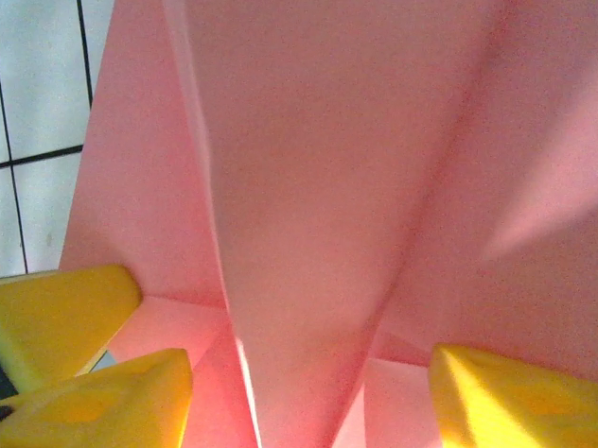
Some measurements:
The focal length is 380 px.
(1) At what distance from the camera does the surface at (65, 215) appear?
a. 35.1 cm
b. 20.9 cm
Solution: b
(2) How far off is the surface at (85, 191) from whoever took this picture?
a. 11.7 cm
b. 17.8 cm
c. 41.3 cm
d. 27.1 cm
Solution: a
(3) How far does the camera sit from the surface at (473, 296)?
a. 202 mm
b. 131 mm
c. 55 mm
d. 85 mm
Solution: d
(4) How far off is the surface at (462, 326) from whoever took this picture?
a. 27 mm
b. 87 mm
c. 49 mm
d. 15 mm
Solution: b
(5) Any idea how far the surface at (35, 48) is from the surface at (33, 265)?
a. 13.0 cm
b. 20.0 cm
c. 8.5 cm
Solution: a
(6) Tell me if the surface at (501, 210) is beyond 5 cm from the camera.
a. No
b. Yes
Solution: b
